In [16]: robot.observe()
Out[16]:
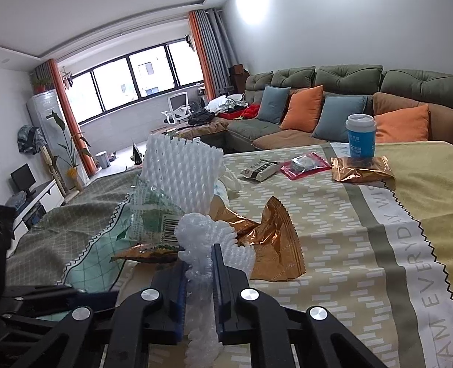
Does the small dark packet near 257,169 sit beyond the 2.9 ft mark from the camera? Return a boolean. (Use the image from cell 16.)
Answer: False
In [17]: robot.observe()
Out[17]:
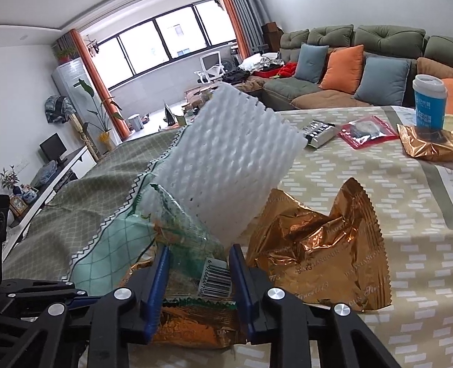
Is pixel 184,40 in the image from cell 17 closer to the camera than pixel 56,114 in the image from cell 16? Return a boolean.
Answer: False
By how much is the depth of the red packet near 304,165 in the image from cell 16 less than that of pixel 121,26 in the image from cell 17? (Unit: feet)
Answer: 10.4 ft
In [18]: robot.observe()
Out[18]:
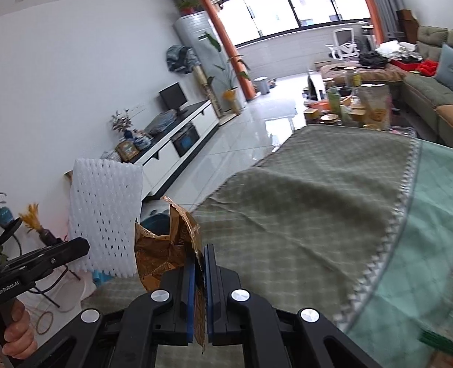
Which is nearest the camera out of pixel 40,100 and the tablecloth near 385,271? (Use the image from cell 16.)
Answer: The tablecloth near 385,271
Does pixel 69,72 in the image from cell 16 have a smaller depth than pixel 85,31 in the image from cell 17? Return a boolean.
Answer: False
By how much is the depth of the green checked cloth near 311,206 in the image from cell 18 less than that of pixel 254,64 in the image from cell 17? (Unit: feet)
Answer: 7.7 ft
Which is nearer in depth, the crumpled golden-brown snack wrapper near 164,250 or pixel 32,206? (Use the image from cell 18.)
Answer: The crumpled golden-brown snack wrapper near 164,250
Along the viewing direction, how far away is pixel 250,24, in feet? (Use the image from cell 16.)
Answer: Roughly 8.6 ft
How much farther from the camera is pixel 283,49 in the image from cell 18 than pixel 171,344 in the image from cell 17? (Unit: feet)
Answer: 12.5 ft
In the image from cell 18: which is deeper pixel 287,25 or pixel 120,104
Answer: Pixel 287,25
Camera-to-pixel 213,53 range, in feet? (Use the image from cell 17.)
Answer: Roughly 12.0 ft
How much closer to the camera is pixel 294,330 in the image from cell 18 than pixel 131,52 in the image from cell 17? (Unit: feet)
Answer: 13.0 ft
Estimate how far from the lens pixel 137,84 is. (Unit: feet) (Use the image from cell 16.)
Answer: Roughly 14.4 ft
